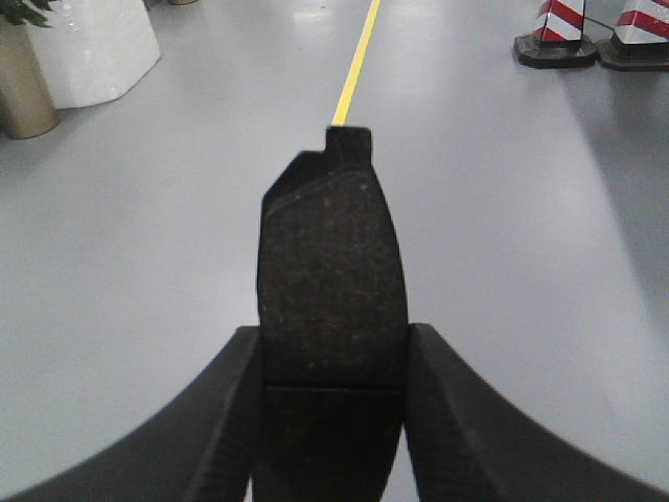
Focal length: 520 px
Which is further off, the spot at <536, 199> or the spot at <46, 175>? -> The spot at <46, 175>.
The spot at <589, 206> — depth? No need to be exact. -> Around 1.7 m.
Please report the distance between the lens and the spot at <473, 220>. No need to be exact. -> Around 1.7 m.
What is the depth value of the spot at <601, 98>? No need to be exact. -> Around 2.3 m.
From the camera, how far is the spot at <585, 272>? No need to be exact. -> Around 1.5 m.
